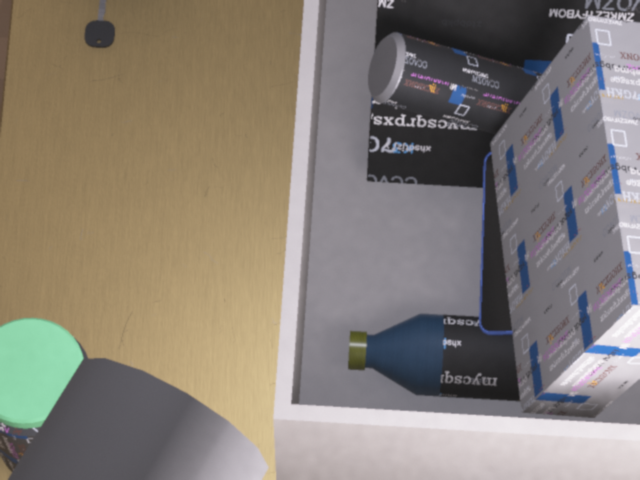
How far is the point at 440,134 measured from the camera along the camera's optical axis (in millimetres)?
1456

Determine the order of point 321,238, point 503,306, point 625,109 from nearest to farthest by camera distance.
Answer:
point 625,109, point 503,306, point 321,238

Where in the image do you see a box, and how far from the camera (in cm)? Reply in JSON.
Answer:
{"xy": [575, 223], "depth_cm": 122.1}

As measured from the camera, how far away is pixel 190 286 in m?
1.480

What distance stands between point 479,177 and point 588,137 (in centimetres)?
27.1

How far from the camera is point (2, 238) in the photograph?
4.908 ft

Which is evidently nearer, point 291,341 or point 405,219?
point 291,341

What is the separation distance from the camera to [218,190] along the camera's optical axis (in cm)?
151.5

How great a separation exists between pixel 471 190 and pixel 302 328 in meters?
0.205

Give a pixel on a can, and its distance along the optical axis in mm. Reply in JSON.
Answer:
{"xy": [446, 82], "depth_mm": 1344}

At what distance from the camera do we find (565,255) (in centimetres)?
123.1

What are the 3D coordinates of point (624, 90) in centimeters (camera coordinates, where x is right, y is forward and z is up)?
(20.0, 121.2, 9.8)

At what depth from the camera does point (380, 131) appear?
145.7 centimetres

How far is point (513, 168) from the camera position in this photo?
1328 millimetres

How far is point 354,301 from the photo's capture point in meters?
1.473

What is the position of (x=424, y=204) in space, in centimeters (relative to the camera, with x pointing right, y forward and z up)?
(8.5, 150.8, 2.9)

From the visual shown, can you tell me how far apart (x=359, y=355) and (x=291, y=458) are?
15.1 centimetres

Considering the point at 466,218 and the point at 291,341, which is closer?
the point at 291,341

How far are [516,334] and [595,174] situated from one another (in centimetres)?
15.0
